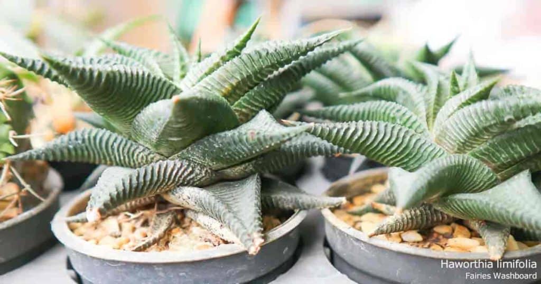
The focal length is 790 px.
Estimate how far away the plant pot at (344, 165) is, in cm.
31.7
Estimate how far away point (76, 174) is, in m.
0.33
